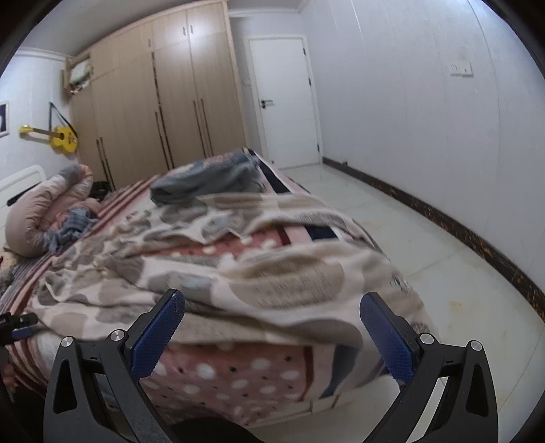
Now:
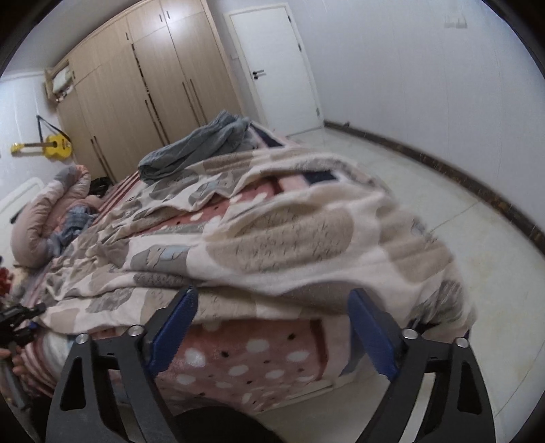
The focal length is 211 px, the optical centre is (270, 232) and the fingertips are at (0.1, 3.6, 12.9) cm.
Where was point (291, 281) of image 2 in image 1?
[296, 317]
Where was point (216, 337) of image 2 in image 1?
[227, 356]
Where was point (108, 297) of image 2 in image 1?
[123, 310]
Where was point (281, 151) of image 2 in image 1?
[288, 199]
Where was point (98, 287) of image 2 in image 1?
[110, 298]
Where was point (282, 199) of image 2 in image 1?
[291, 251]
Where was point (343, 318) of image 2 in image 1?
[330, 346]
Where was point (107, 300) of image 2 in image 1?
[123, 314]
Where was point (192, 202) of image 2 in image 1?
[204, 235]
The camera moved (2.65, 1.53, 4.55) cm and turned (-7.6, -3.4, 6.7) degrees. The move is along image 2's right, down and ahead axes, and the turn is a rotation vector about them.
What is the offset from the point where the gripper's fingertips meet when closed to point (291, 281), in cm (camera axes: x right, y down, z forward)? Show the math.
Same point in image 1: (296, 317)
Lens distortion: too large to triangulate
Depth by eye ≈ 13.6 cm
Right of the camera = (x − centre x) × depth ÷ focal length = (291 − 270) × 13.6 ÷ 211 = 1.4 cm
Down from the camera = (y − centre y) × depth ÷ focal length = (281 − 232) × 13.6 ÷ 211 = 3.2 cm
Offset = (right, down, depth) − fingertips = (1.4, 3.2, 13.6) − (0.1, 3.6, 12.9) = (1.3, -0.4, 0.7) cm
Would closing now pinch that exact spot? maybe
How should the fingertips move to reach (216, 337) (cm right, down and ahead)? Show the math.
Same point in image 1: (227, 356)
Lens distortion: too large to triangulate
Depth by eye ≈ 15.2 cm
Right of the camera ≈ -4.4 cm
Down from the camera ≈ 8.6 cm
Offset = (right, down, depth) − fingertips = (-4.4, 8.6, 15.2) − (0.1, 3.6, 12.9) = (-4.5, 5.0, 2.3) cm
Would closing now pinch that exact spot? no
